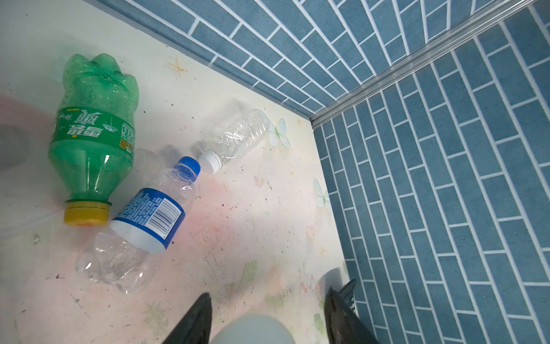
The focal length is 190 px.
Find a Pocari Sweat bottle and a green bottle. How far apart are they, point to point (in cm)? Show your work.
Pocari Sweat bottle: at (121, 259), depth ≈ 18.0 cm
Green bottle: at (90, 154), depth ≈ 17.1 cm
Difference in the image plane ≈ 9.3 cm
Depth difference = 18.0 - 17.1 = 0.9 cm
Straight-line distance = √(difference in the image plane² + depth difference²) = √(9.3² + 0.9²) = 9.3 cm
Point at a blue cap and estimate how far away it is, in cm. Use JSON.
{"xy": [188, 166], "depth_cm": 25.7}
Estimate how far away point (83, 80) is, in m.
0.189
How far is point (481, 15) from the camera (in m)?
0.435
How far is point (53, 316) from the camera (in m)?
0.168
